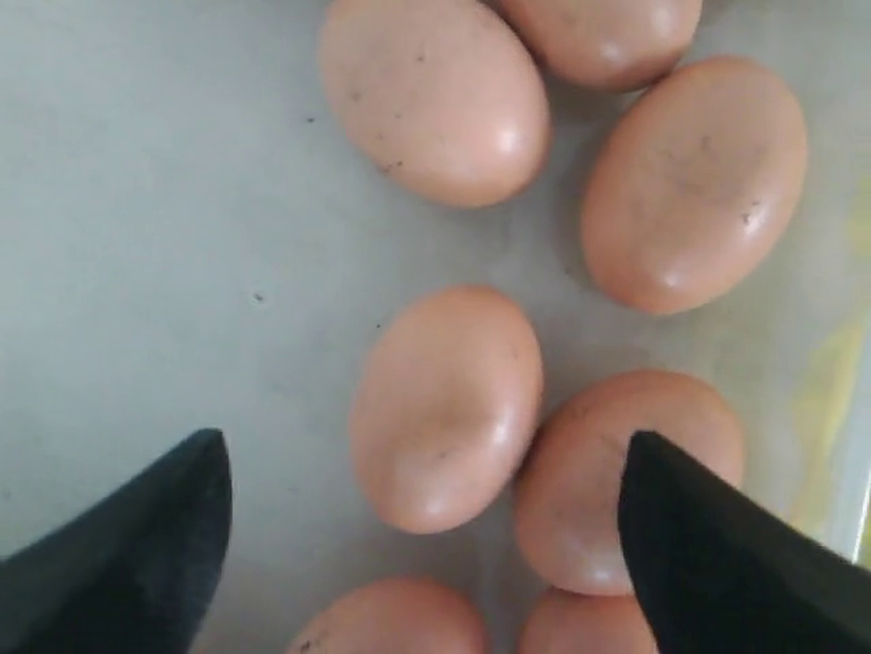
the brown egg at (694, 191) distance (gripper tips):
76 millimeters
